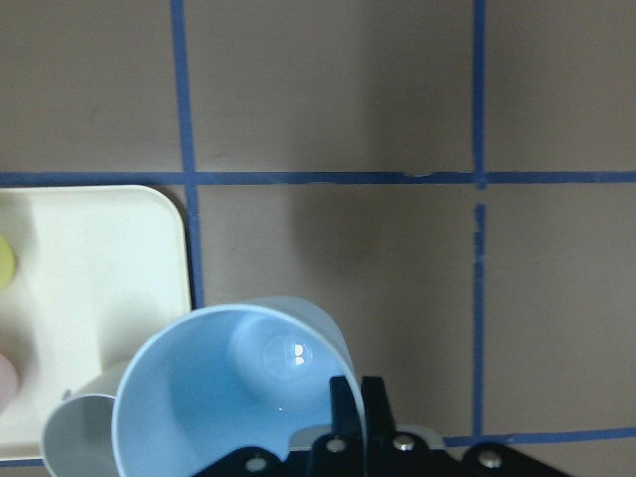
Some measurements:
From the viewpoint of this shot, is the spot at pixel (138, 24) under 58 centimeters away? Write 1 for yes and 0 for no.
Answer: 1
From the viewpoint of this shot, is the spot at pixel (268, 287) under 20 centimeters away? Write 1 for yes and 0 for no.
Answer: 0
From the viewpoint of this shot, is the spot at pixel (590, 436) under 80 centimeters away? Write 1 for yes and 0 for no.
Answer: 1
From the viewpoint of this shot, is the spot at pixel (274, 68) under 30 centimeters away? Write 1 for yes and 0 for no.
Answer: 0
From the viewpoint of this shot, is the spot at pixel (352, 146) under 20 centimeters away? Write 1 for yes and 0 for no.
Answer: 0
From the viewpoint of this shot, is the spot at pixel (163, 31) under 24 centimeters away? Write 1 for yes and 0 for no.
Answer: 0
